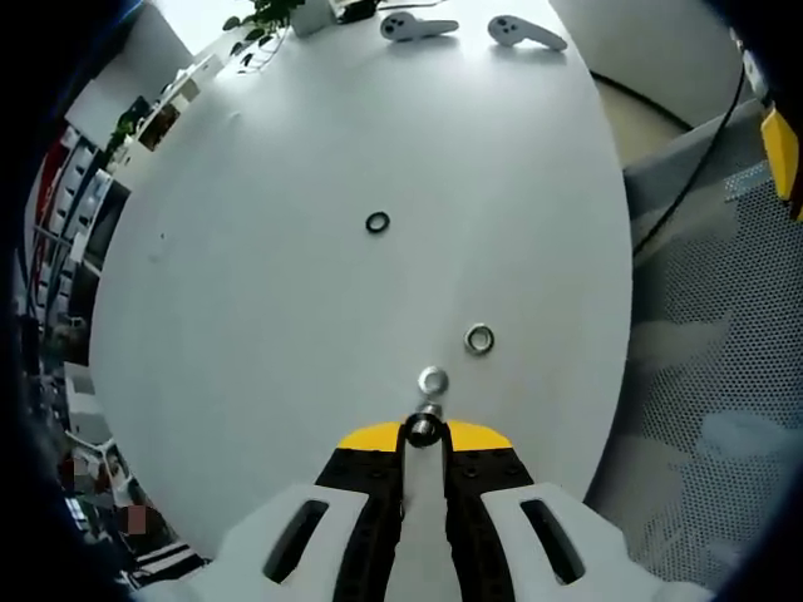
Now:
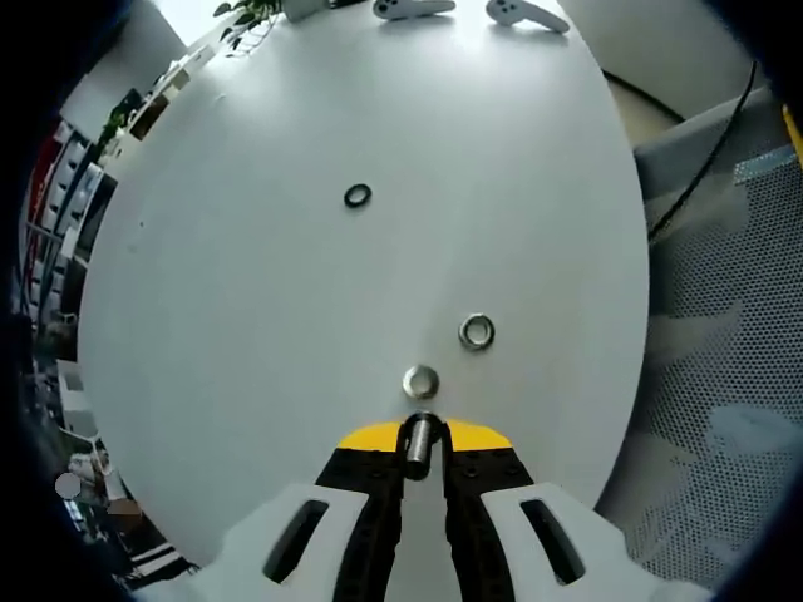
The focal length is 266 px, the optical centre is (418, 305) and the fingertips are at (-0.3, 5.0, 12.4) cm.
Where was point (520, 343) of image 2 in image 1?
[518, 349]
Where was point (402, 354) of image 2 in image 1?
[413, 361]
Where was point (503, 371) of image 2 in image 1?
[502, 375]
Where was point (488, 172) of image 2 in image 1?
[490, 196]
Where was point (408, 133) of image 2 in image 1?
[418, 159]
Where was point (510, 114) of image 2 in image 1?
[511, 138]
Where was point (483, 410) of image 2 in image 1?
[486, 411]
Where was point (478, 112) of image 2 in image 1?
[482, 136]
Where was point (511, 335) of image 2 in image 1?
[510, 343]
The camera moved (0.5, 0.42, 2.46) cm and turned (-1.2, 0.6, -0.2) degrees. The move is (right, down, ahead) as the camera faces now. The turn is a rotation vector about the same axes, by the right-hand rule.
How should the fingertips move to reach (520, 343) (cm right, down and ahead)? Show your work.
Same point in image 1: (518, 349)
Lens distortion: small
Without the rotation = (518, 349) rotated by (1.2, -0.6, 0.2) degrees = (514, 343)
Parallax in x = 514 - 520 = -6 px, too small to triangulate
Estimated depth: about 13.7 cm
Right of the camera: about 5.5 cm
Down from the camera: about 2.1 cm
From the fingertips = (right, down, depth) - fingertips = (5.5, 2.1, 13.7) - (-0.3, 5.0, 12.4) = (5.8, -2.9, 1.3) cm
Is that point where the fingertips would close? no
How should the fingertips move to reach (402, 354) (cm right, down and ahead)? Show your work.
Same point in image 1: (413, 361)
Lens distortion: small
Without the rotation = (413, 361) rotated by (1.2, -0.6, 0.2) degrees = (410, 355)
Parallax in x = 410 - 402 = 8 px, too small to triangulate
Estimated depth: about 14.3 cm
Right of the camera = (x - centre x) * depth / focal length = (402 - 418) * 14.3 / 266 = -0.9 cm
Down from the camera = (y - centre y) * depth / focal length = (354 - 305) * 14.3 / 266 = 2.6 cm
From the fingertips = (right, down, depth) - fingertips = (-0.9, 2.6, 14.3) - (-0.3, 5.0, 12.4) = (-0.6, -2.4, 1.9) cm
Is that point where the fingertips would close? no
